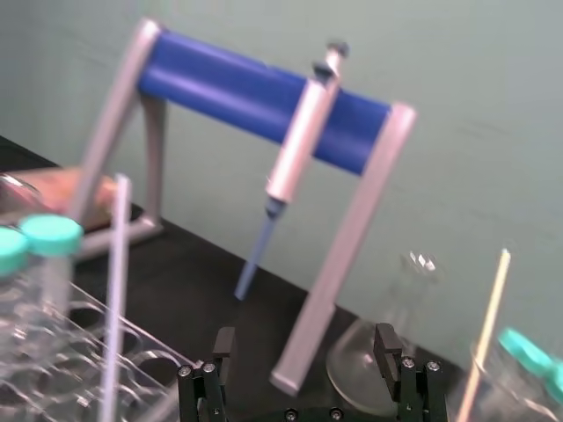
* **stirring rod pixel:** (115, 291)
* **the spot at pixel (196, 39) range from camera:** 30.1 inches
